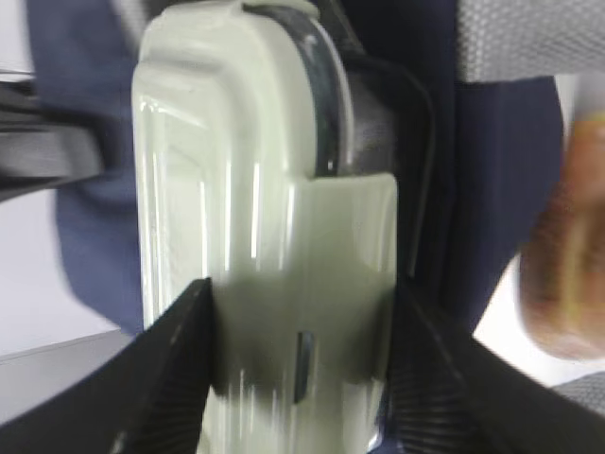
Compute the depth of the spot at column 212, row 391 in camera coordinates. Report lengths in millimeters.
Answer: roughly 116 millimeters
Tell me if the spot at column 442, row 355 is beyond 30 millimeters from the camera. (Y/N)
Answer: Y
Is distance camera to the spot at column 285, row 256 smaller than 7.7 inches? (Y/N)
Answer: Y
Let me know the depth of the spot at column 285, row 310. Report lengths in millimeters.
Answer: roughly 91 millimeters
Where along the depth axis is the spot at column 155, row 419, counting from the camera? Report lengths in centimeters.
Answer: roughly 6.8 centimeters
